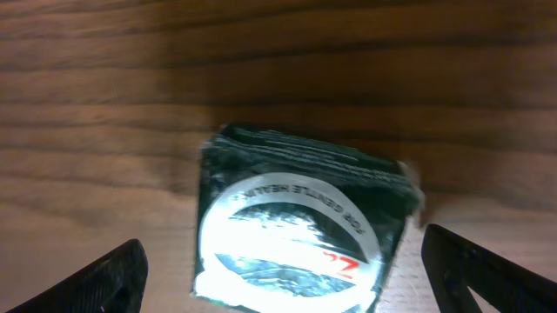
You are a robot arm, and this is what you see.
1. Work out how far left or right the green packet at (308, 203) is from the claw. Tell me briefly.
Best guess: 10 mm to the right.
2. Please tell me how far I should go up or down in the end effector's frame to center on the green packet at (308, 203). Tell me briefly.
That's 21 mm up, gripper frame.
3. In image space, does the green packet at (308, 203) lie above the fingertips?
Yes.
